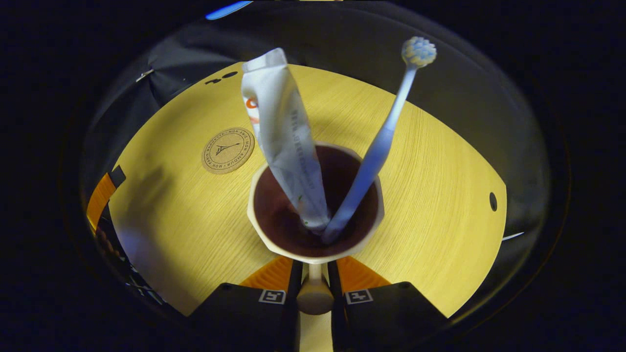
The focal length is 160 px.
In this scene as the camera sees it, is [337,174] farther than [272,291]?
Yes

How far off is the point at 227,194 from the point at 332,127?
0.643 ft

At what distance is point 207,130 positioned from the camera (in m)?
0.241

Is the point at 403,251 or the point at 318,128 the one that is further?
the point at 318,128

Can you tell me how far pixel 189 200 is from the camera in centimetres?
18.3

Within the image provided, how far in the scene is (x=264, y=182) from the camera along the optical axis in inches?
3.78

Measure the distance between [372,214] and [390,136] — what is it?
4.8 cm

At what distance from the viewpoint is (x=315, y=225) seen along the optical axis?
111mm

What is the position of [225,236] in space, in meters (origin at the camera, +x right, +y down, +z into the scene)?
(-0.111, 0.080, 0.166)

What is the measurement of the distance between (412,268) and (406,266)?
1.4 cm

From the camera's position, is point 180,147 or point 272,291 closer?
point 272,291

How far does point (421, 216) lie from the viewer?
0.179m

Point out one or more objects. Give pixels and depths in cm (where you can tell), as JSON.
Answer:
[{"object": "cream cup", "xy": [264, 234], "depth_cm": 7.4}, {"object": "white toothpaste tube", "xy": [283, 142]}, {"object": "pale blue toothbrush", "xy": [376, 151], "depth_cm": 6.9}, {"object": "yellow desktop", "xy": [430, 195], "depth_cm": 19.2}, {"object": "round cork coaster", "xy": [228, 150], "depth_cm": 22.0}]

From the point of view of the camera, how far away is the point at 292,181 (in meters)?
0.077

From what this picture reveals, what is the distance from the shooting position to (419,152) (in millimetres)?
224

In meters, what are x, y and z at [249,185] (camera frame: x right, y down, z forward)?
(-0.084, 0.008, 0.197)

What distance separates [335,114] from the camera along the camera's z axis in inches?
10.01

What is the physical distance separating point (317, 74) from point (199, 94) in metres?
0.355
